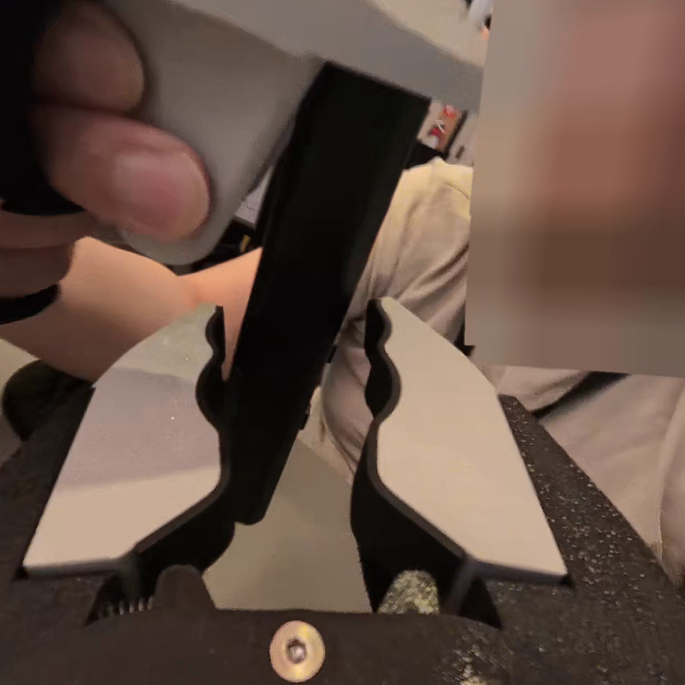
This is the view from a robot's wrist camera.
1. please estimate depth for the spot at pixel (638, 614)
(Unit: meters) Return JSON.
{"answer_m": 0.062}
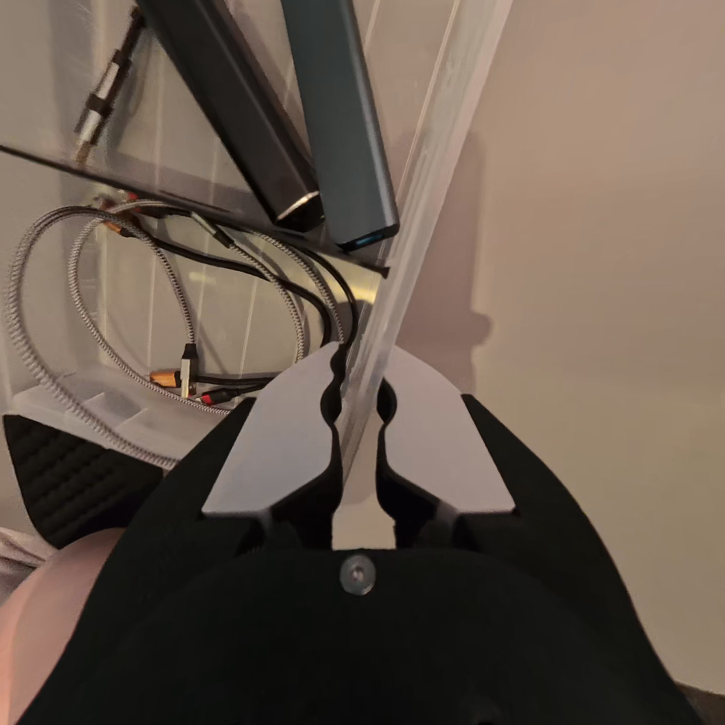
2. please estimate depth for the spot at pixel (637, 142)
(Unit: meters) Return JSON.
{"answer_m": 0.139}
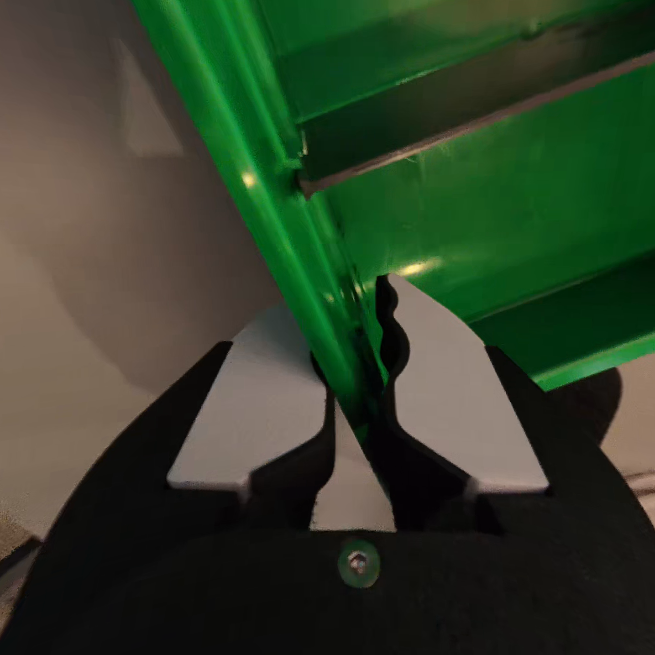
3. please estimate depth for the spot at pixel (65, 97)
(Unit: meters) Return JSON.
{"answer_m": 0.128}
